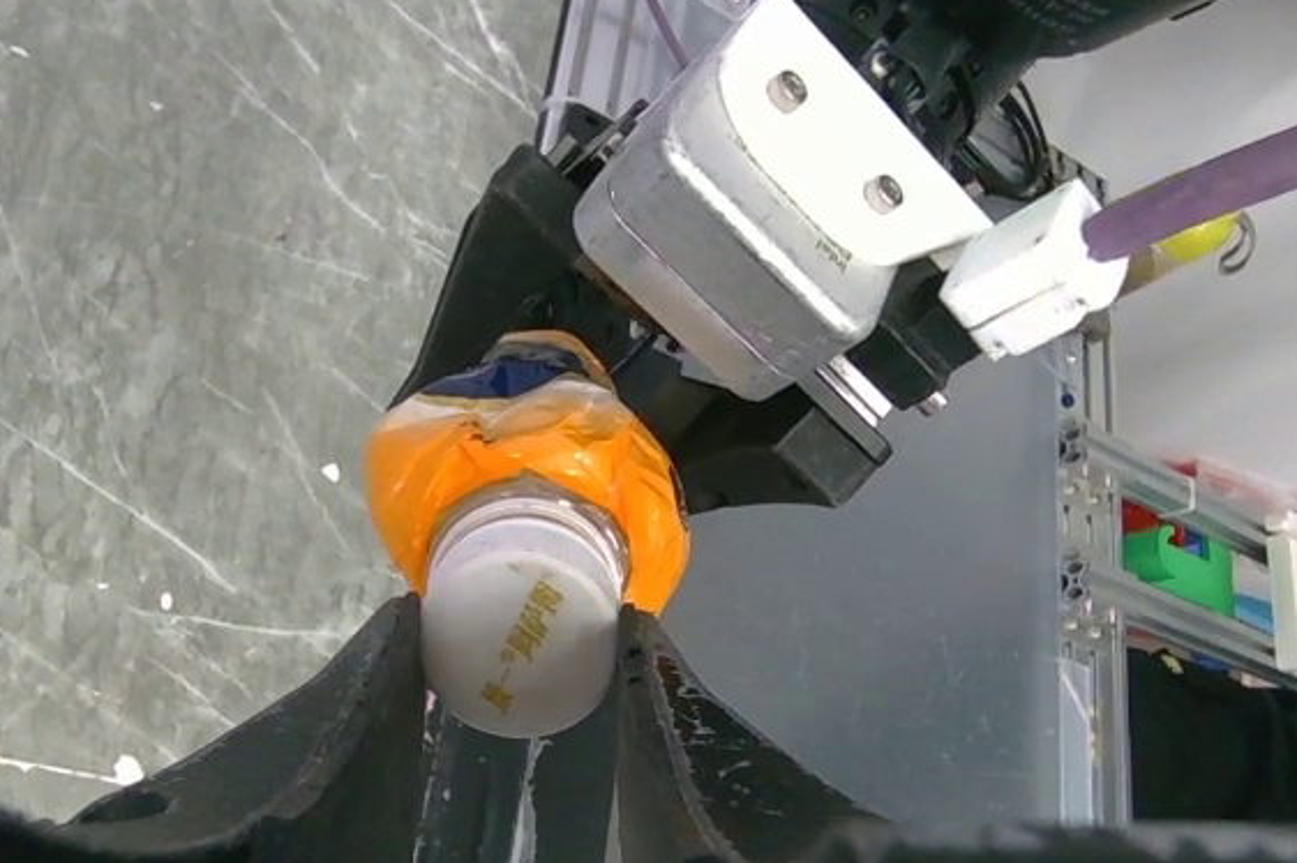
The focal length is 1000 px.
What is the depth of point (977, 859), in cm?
3.3
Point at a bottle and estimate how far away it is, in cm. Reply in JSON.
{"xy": [522, 494], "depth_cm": 15.1}
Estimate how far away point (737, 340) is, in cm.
15.8
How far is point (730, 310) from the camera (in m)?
0.153
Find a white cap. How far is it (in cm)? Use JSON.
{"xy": [522, 580], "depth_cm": 13.7}
